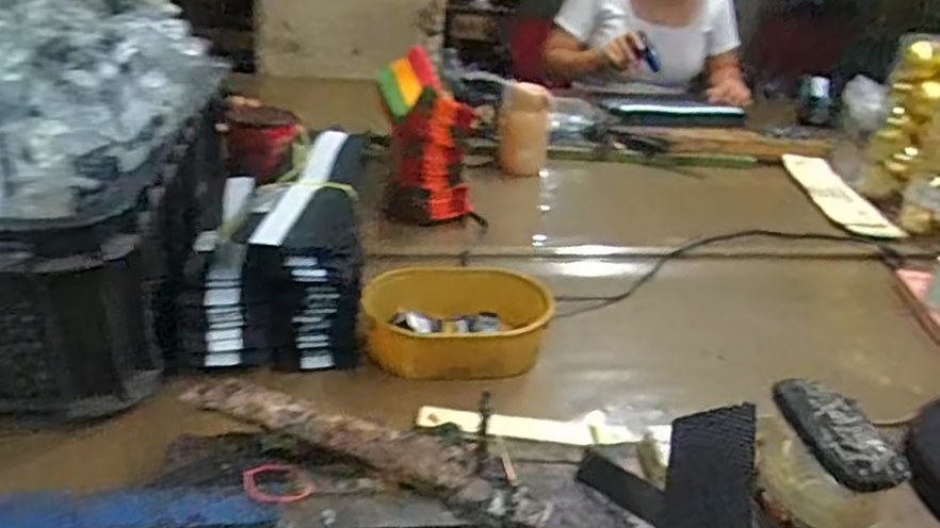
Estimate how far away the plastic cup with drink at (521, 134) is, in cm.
120.6
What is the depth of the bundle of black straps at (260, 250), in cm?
78.7
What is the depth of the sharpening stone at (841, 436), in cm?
50.0
